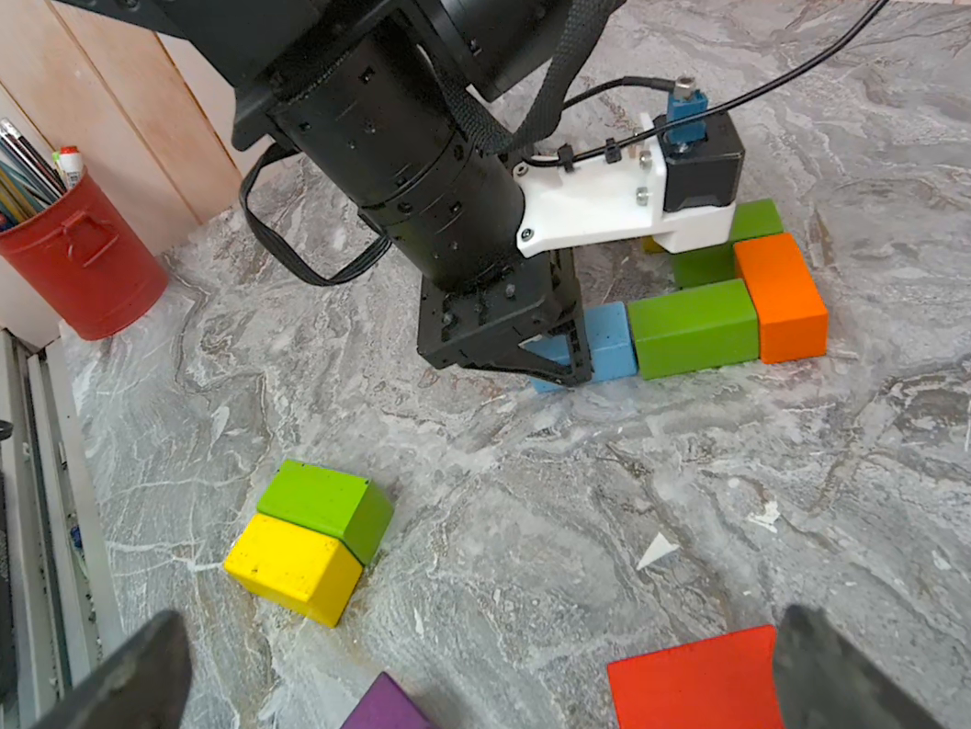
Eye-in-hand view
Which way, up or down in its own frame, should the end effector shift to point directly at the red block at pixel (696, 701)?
Down.
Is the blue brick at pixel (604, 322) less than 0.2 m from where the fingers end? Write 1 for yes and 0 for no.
0
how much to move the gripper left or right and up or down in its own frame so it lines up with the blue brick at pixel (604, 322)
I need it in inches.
2.4 in to the right, 2.9 in down.
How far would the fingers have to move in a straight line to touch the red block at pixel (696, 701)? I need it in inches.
~5.8 in.
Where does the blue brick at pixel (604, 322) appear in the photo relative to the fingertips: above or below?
Above.
